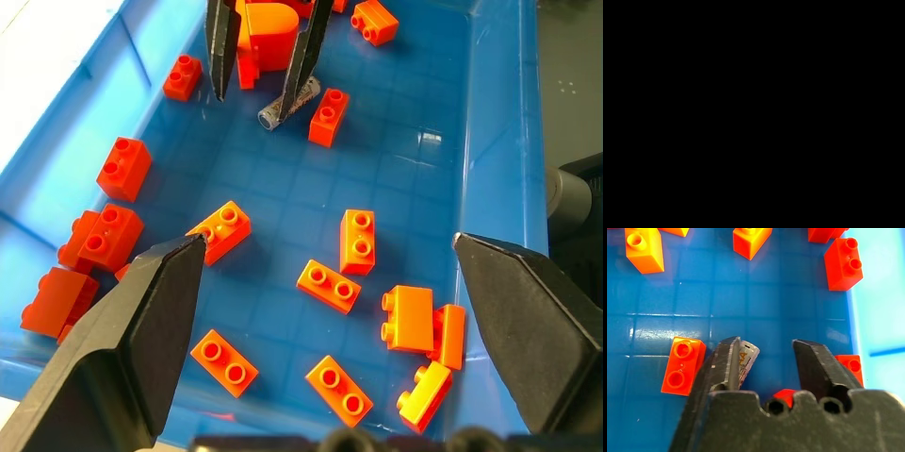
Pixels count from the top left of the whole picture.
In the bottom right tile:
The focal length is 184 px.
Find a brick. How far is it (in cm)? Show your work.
Location: (682, 365)
Opposite edges: (677, 394), (691, 339)
Size in the image = sqrt((691 - 677)**2 + (394 - 339)**2) = 57 px
Physical size ~ 3.0 cm
Distance = focal length * physical size / size in the image = 184 * 3.0 / 57 = 9.7 cm
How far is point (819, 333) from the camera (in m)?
0.126
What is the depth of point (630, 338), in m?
0.114
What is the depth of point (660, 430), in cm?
10.3
